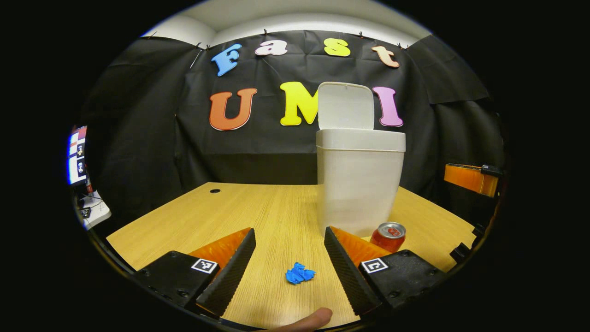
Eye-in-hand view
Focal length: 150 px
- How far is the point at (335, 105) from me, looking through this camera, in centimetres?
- 38.7 centimetres
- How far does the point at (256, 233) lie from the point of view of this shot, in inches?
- 12.7 inches
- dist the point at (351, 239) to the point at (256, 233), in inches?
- 10.8 inches
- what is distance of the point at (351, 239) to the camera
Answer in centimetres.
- 11.3 centimetres
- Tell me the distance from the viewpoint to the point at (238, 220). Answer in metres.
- 0.376 metres
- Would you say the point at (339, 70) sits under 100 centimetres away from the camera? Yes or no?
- yes
